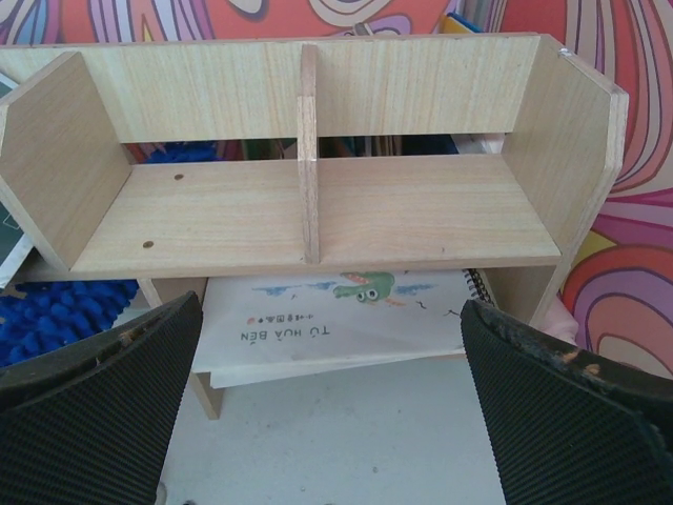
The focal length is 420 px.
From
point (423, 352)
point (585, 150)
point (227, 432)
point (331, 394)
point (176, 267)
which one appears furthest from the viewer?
point (331, 394)

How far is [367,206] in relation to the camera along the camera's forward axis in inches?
13.90

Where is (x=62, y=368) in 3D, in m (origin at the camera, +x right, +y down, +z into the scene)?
(-0.053, 0.022, 0.080)

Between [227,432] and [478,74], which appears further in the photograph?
[227,432]

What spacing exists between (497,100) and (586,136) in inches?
4.22

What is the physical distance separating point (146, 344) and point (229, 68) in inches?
11.56

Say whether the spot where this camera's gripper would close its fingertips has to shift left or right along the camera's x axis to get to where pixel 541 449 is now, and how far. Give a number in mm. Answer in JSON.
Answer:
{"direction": "right", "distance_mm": 48}

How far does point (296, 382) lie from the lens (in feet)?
1.68

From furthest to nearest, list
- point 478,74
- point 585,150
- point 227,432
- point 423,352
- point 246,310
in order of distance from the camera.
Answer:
point 227,432, point 246,310, point 423,352, point 478,74, point 585,150

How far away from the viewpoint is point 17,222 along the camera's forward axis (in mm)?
285

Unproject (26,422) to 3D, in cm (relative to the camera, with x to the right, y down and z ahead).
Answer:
(-4.9, 2.6, 6.6)

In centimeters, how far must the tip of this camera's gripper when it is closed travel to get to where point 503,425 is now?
6.6

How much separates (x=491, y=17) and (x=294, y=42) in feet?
1.27

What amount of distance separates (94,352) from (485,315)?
0.351 ft

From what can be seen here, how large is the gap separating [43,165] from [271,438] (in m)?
0.35

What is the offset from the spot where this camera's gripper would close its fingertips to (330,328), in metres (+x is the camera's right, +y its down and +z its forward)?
(-0.003, 0.052, 0.254)

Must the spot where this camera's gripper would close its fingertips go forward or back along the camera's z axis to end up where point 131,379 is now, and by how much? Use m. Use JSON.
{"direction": "back", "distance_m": 0.050}

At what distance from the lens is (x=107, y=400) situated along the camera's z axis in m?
0.09

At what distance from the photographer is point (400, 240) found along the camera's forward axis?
32.2 cm

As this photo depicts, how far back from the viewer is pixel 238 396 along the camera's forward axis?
502mm

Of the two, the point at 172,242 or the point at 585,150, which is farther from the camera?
the point at 172,242

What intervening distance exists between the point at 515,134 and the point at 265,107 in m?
0.23

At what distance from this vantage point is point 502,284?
0.42 m

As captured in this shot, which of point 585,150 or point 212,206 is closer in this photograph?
point 585,150

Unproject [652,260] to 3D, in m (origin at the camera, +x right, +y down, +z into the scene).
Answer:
(0.293, 0.003, 0.381)

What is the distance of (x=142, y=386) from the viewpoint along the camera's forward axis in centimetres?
10.5

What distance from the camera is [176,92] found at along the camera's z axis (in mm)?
350
